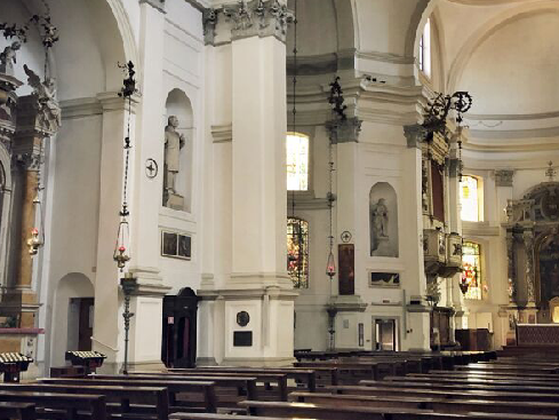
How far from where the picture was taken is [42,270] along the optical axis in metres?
13.9

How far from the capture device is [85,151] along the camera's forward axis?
14041mm

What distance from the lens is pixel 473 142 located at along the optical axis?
30862 millimetres

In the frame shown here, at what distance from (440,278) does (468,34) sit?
10108mm

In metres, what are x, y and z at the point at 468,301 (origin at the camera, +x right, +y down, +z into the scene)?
(7.50, 3.64, 30.08)

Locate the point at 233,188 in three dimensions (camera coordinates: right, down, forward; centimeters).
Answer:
(-91, -44, 1533)

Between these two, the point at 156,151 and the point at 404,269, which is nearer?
the point at 156,151

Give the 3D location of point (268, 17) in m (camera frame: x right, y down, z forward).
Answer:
(-0.23, -3.91, 15.53)

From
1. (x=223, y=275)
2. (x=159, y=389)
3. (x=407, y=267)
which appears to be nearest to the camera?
(x=159, y=389)

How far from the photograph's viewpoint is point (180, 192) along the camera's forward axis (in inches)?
605

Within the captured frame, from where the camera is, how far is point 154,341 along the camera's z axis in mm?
13565

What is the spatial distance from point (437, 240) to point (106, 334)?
13286 millimetres

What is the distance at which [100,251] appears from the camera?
13381mm

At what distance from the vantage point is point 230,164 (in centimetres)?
1564

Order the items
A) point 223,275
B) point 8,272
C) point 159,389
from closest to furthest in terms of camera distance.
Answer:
point 159,389, point 8,272, point 223,275

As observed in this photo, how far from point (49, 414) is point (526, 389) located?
15.1 feet

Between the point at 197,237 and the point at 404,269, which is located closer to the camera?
the point at 197,237

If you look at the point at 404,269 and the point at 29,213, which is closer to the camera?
the point at 29,213

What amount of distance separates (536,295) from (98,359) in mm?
21901

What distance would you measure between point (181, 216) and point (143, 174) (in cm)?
154

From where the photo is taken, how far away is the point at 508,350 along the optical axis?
2668cm

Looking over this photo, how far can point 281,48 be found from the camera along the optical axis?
15836 mm

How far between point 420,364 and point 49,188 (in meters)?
7.71
